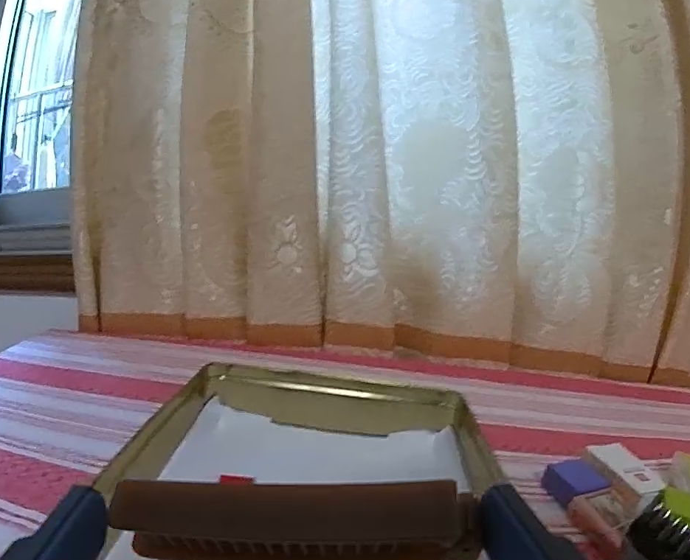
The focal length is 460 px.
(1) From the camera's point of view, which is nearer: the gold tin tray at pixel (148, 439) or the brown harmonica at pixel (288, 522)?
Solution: brown harmonica
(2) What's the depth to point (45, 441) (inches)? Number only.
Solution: 10.6
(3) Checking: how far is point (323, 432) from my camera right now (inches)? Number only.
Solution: 13.1
